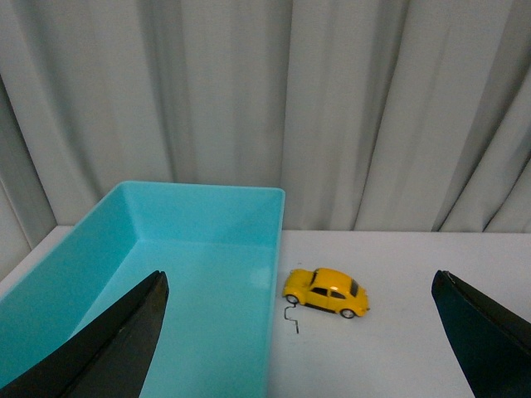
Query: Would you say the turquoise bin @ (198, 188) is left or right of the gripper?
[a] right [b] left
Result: b
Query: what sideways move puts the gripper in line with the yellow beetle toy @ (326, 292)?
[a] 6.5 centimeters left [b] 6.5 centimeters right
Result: b
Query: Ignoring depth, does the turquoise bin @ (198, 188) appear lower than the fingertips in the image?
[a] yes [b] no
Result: b
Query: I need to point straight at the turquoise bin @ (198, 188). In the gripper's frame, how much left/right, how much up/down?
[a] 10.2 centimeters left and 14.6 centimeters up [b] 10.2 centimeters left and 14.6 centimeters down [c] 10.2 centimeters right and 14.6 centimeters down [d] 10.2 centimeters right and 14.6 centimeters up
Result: b
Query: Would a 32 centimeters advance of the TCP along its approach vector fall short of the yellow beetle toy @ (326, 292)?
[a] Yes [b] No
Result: b
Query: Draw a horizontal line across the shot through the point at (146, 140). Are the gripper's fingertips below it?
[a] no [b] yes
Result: b
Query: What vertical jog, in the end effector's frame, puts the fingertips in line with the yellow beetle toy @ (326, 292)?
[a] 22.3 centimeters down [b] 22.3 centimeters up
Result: a
